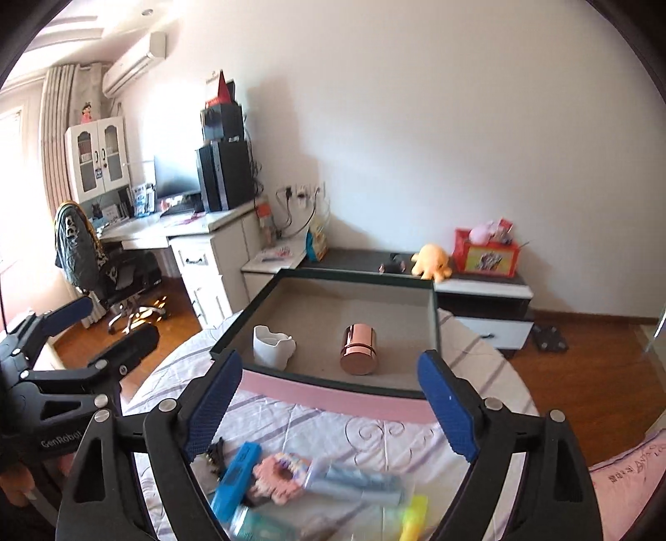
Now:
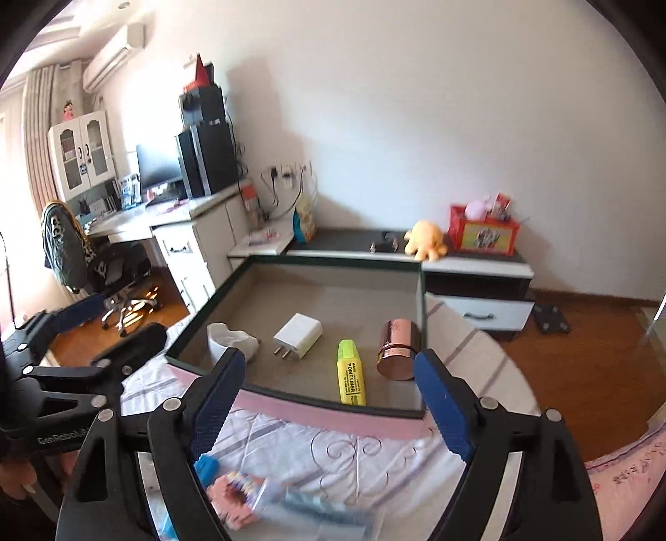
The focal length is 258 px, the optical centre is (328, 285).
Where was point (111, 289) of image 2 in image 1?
[121, 294]
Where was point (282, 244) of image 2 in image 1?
[295, 262]
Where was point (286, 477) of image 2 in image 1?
[325, 456]
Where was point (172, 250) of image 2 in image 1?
[187, 261]
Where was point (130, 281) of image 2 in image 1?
[140, 288]
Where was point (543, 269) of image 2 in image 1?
[542, 290]
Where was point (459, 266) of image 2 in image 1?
[463, 288]
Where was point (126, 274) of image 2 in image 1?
[137, 281]
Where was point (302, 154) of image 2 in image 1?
[317, 176]
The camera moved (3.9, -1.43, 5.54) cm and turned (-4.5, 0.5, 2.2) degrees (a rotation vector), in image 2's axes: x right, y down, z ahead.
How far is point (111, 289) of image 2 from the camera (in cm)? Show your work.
Match in image 1: (121, 294)
Lens distortion: too large to triangulate
Depth by eye ≈ 128.2 cm
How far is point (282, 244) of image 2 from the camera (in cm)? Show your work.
Match in image 1: (295, 262)
Lens distortion: small
With the camera's turn undone = (295, 262) rotated by (4.5, -0.5, -2.2) degrees = (291, 243)
Disparity in x = 291 − 282 = 9 px, too small to triangulate
Depth by eye ≈ 122.6 cm
